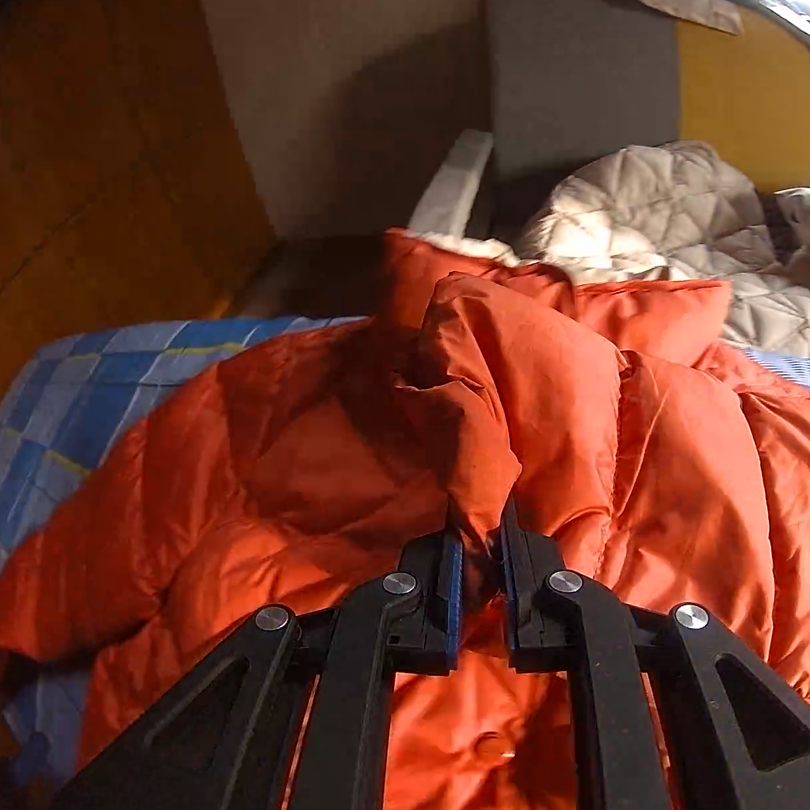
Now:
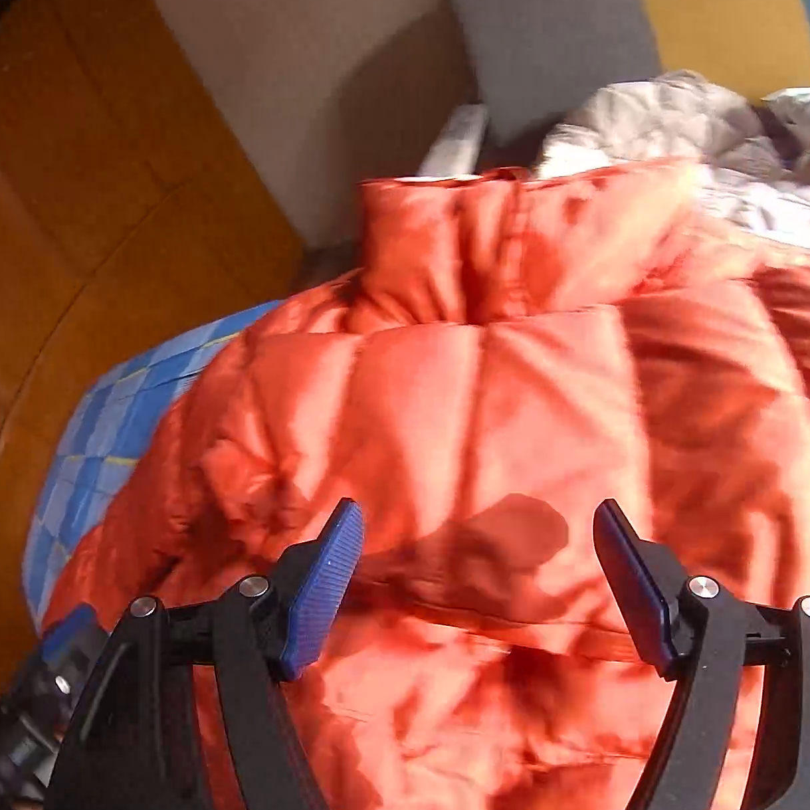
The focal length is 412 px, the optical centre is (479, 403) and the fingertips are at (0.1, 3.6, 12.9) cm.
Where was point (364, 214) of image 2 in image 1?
[390, 273]
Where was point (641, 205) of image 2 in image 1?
[677, 330]
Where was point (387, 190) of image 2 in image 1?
[417, 253]
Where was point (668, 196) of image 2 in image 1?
[701, 326]
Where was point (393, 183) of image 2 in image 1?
[424, 245]
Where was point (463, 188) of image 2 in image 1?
[507, 275]
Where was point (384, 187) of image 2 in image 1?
[414, 249]
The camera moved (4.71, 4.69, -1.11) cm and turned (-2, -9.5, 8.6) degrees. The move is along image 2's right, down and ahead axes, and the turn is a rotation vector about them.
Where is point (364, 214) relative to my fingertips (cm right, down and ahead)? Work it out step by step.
Same point in image 1: (390, 273)
Lens distortion: too large to triangulate
Estimated depth: about 24.4 cm
Right of the camera: about -7.6 cm
Down from the camera: about -12.5 cm
Offset = (right, down, depth) - fingertips = (-7.6, -12.5, 24.4) - (0.1, 3.6, 12.9) = (-7.7, -16.1, 11.5) cm
If I closed now, would that point be between the fingertips? no
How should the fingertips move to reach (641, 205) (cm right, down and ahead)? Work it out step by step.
Same point in image 1: (677, 330)
Lens distortion: significant, but it mostly cancels in the depth
Corrected for the turn = (677, 330) rotated by (2, 9.5, -8.6) degrees = (755, 269)
Shift in x = 755 - 641 = 114 px
Pixels from centre = 755 - 479 = 276 px
Depth = (focal length * move right - pixels from centre * move ahead) / shift = (412 * 4.71 - 276 * (-1.11)) / 114 = (1940.52 - (-306.36)) / 114 = 2246.88 / 114 = 19.7 cm
Right of the camera: about 9.0 cm
Down from the camera: about -11.0 cm
Offset = (right, down, depth) - fingertips = (9.0, -11.0, 19.7) - (0.1, 3.6, 12.9) = (8.9, -14.6, 6.8) cm
If I closed now, would that point be between the fingertips? no
